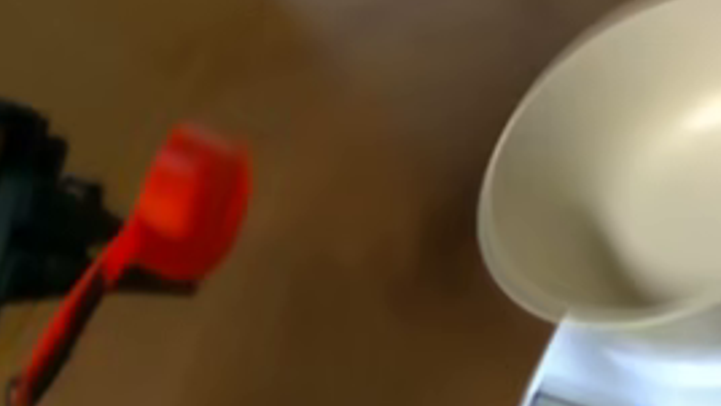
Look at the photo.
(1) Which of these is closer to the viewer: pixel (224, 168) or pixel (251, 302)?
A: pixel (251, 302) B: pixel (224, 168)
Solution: B: pixel (224, 168)
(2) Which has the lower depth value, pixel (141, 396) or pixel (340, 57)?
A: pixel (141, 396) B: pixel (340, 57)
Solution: A: pixel (141, 396)
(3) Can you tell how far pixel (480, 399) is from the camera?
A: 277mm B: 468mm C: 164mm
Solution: B: 468mm
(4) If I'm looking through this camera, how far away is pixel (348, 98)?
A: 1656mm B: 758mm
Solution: B: 758mm
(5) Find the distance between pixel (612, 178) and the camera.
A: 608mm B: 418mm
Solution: B: 418mm
